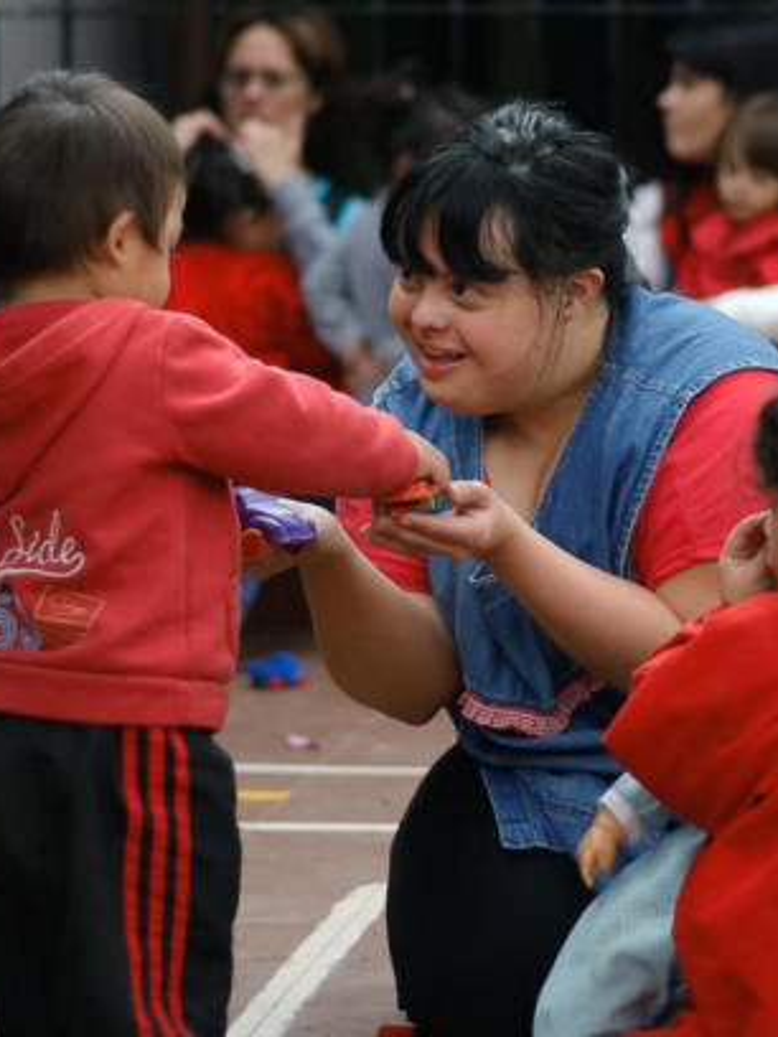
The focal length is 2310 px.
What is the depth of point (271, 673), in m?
5.785
